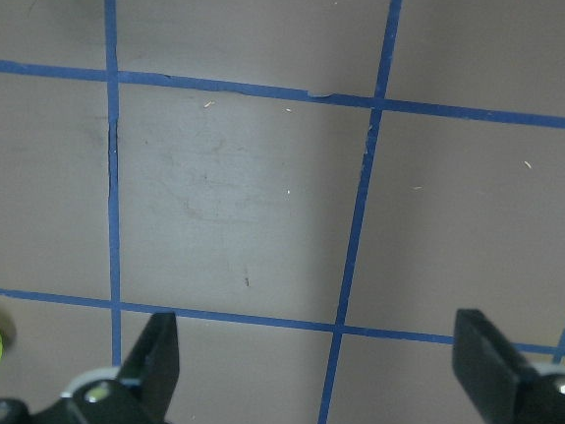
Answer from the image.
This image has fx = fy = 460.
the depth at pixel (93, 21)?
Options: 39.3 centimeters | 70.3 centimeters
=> 39.3 centimeters
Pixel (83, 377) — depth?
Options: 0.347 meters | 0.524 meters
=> 0.524 meters
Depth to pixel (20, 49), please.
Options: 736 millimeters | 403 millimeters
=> 403 millimeters
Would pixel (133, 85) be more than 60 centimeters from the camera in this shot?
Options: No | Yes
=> No
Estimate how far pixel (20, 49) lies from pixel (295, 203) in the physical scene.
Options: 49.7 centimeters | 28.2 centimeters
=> 28.2 centimeters
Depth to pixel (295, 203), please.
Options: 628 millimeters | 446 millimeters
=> 446 millimeters
